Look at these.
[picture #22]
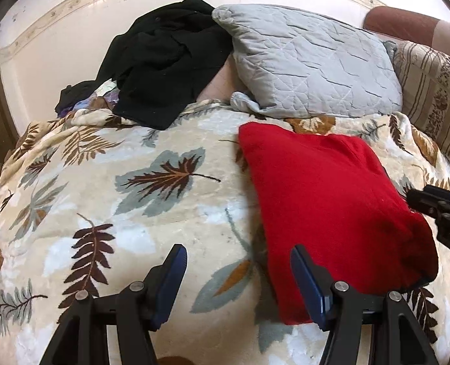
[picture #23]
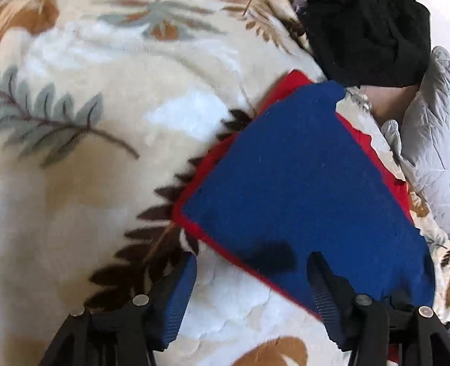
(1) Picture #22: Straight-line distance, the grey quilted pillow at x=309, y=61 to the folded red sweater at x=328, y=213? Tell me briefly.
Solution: approx 36.6 centimetres
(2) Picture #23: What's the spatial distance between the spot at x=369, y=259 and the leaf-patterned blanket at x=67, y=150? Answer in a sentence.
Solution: I get 24.9 centimetres.
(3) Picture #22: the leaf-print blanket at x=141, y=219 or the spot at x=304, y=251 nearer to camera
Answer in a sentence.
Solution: The spot at x=304, y=251 is closer.
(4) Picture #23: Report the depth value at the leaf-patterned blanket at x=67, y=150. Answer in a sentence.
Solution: It's about 10.1 centimetres away.
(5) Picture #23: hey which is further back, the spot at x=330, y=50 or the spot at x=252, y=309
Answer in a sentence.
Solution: It's the spot at x=330, y=50.
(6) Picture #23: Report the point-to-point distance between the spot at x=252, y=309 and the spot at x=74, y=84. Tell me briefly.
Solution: 18.4 centimetres or so.
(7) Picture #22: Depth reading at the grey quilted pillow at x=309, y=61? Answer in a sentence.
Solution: The depth is 34.8 centimetres.
